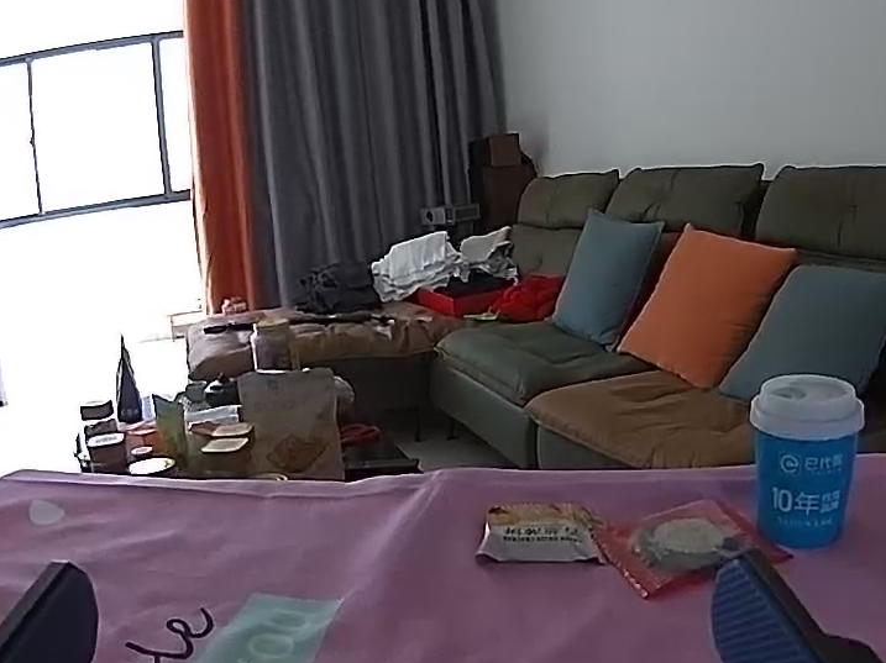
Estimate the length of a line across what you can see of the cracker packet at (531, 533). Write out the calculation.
True size ≈ 5.3 cm
Endpoints: (485, 533), (593, 533)
Apparent size = 593 − 485 = 108 px
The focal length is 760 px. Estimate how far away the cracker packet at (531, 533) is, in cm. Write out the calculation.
Distance = focal length × true size / apparent size = 760 × 5.3 / 108 = 37.3 cm
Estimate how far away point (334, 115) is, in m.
3.696
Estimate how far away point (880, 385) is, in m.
1.342
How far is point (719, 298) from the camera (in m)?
1.739
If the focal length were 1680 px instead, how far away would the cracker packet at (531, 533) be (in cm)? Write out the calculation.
Distance = focal length × true size / apparent size = 1680 × 5.3 / 108 = 82.4 cm
